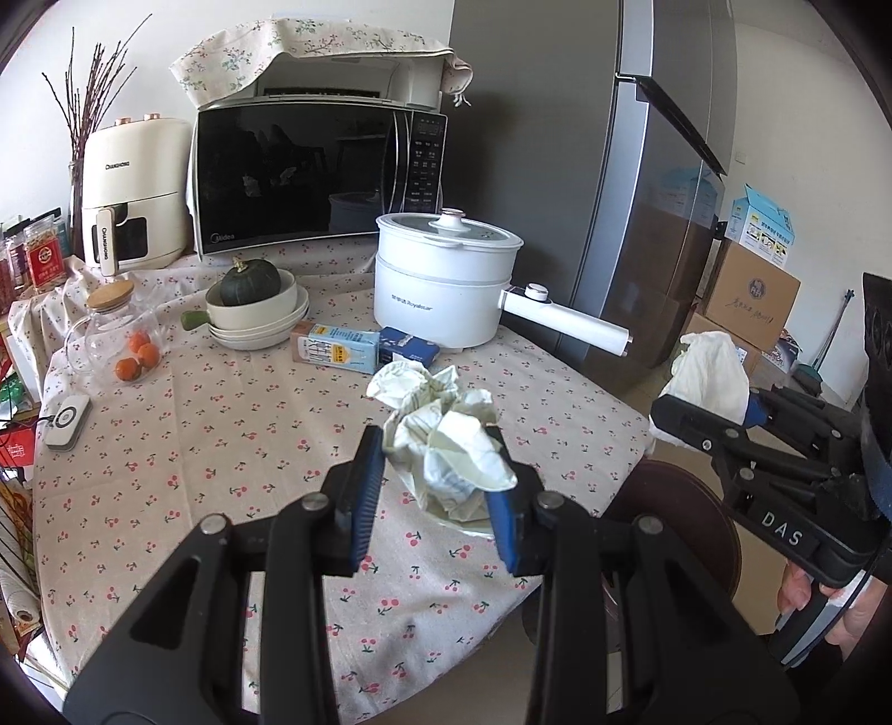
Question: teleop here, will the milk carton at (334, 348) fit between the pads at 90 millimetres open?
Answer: yes

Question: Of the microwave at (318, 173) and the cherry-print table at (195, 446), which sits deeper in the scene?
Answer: the microwave

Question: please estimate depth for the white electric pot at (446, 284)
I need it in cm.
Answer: about 46.1 centimetres

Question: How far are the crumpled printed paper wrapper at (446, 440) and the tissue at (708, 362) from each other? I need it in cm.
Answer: about 14.1 centimetres

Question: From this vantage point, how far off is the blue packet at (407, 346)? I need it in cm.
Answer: about 47.7 centimetres

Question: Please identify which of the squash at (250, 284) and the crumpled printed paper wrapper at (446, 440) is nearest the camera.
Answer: the crumpled printed paper wrapper

